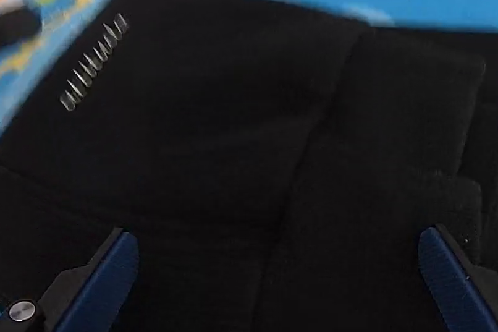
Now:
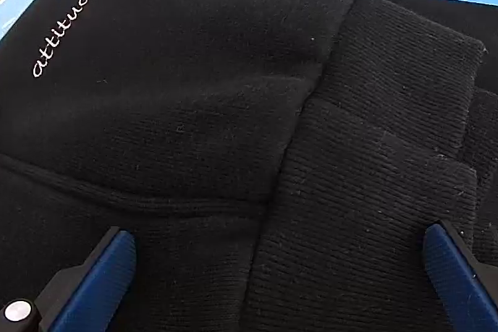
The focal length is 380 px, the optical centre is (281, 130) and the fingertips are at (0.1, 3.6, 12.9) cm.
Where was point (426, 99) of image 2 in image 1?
[426, 124]
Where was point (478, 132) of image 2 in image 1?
[483, 147]
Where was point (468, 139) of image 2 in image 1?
[471, 154]
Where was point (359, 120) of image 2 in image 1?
[362, 147]
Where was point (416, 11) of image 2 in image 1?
[422, 43]
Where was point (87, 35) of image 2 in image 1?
[117, 77]
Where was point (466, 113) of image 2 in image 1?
[466, 132]
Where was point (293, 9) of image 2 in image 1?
[300, 52]
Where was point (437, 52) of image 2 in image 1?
[437, 80]
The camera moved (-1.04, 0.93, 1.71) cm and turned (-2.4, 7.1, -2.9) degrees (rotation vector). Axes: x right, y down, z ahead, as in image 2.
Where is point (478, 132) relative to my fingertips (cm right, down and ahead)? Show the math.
Same point in image 1: (483, 147)
Lens distortion: noticeable, but triangulation still works here
Without the rotation = (483, 147) rotated by (2.4, -7.1, 2.9) degrees = (425, 139)
Shift in x = 425 − 478 = -53 px
Pixels from centre = 425 − 281 = 144 px
Depth = (focal length × move right − pixels from centre × move ahead) ÷ shift = (380 × (-1.04) − 144 × 1.71) ÷ (-53) = (-395.2 − 246.24) ÷ (-53) = -641.44 ÷ (-53) = 12.1 cm
Right of the camera ≈ 6.9 cm
Down from the camera ≈ 0.1 cm
Offset = (right, down, depth) − fingertips = (6.9, 0.1, 12.1) − (0.1, 3.6, 12.9) = (6.8, -3.5, -0.8) cm
Is that point where the fingertips would close? no
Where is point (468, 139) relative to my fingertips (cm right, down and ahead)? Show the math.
Same point in image 1: (471, 154)
Lens distortion: noticeable, but triangulation still works here
Without the rotation = (471, 154) rotated by (2.4, -7.1, 2.9) degrees = (414, 145)
Shift in x = 414 − 468 = -54 px
Pixels from centre = 414 − 281 = 133 px
Depth = (focal length × move right − pixels from centre × move ahead) ÷ shift = (380 × (-1.04) − 133 × 1.71) ÷ (-54) = (-395.2 − 227.43) ÷ (-54) = -622.63 ÷ (-54) = 11.5 cm
Right of the camera ≈ 6.2 cm
Down from the camera ≈ 0.3 cm
Offset = (right, down, depth) − fingertips = (6.2, 0.3, 11.5) − (0.1, 3.6, 12.9) = (6.1, -3.3, -1.4) cm
Is that point where the fingertips would close? no
